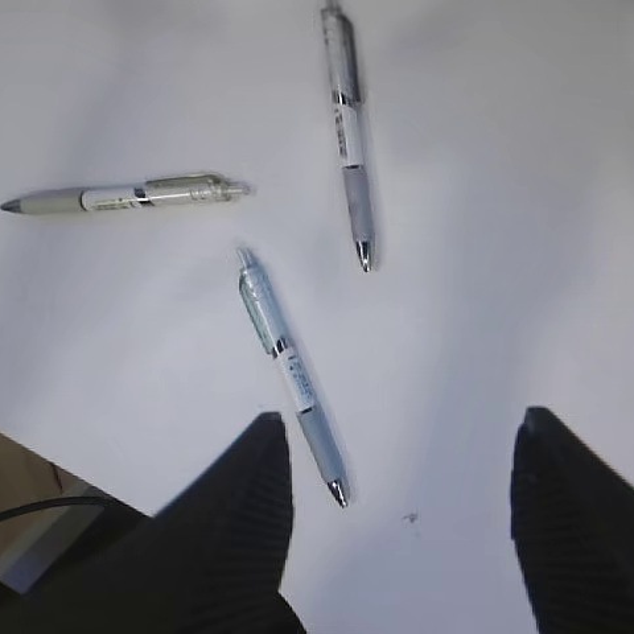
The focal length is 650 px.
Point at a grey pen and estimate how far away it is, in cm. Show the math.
Position in the image: (255, 287)
Opposite edges: (239, 250), (346, 505)
Span in pixels = √((346 - 239)² + (505 - 250)²) = 277 px
Physical span ≈ 14.9 cm
Distance from the camera = focal length · physical span / span in pixels = 650 · 14.9 / 277 = 35.0 cm
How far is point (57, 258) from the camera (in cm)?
38.2
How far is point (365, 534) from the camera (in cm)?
35.2
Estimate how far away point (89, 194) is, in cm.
36.6
